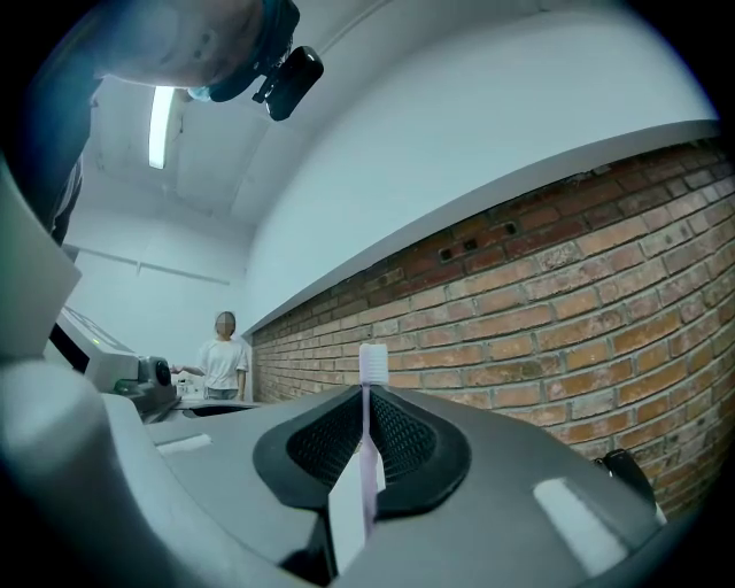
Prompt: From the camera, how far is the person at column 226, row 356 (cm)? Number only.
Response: 122.5

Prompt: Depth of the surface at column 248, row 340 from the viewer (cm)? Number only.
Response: 183.2

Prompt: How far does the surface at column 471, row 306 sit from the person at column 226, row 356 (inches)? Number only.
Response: 70.0

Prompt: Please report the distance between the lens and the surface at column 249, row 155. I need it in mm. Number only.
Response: 1399

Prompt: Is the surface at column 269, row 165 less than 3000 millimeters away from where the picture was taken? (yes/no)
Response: yes

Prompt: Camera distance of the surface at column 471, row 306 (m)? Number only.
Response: 0.407

